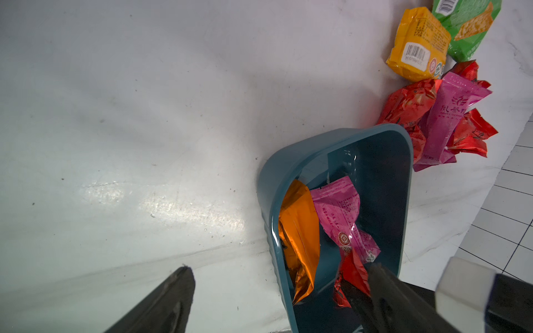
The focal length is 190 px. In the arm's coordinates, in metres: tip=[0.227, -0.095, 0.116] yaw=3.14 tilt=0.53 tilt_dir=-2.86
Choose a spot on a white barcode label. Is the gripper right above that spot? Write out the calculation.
White barcode label: pixel (415, 57)
Where the gripper would land: (220, 192)
Offset right in the picture ≈ 0.215 m
Offset up in the picture ≈ 0.117 m
Picture right, in the arm's axes = (cos(yaw), sin(yaw)) = (cos(3.14), sin(3.14)) = (-1.000, 0.002)
Picture up, in the arm's axes = (-sin(yaw), cos(yaw)) = (-0.002, -1.000)
Move = offset right × picture right + offset up × picture up = 0.215 × (-1.000, 0.002) + 0.117 × (-0.002, -1.000) = (-0.215, -0.117) m
New position = tip + move = (0.227, -0.095) + (-0.215, -0.117) = (0.012, -0.212) m
Distance to move = √((-0.215)² + (-0.117)²) = 0.245 m
Lined up (within 0.02 m)? 0.245 ≥ 0.02, so no
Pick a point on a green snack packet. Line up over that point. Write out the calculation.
Green snack packet: pixel (467, 17)
Where the gripper would land: (220, 192)
Offset right in the picture ≈ 0.290 m
Offset up in the picture ≈ 0.160 m
Picture right, in the arm's axes = (cos(yaw), sin(yaw)) = (cos(3.14), sin(3.14)) = (-1.000, 0.002)
Picture up, in the arm's axes = (-sin(yaw), cos(yaw)) = (-0.002, -1.000)
Move = offset right × picture right + offset up × picture up = 0.290 × (-1.000, 0.002) + 0.160 × (-0.002, -1.000) = (-0.290, -0.159) m
New position = tip + move = (0.227, -0.095) + (-0.290, -0.159) = (-0.063, -0.254) m
Distance to move = √((-0.290)² + (-0.159)²) = 0.331 m
Lined up already (within 0.02 m)? 0.331 ≥ 0.02, so no
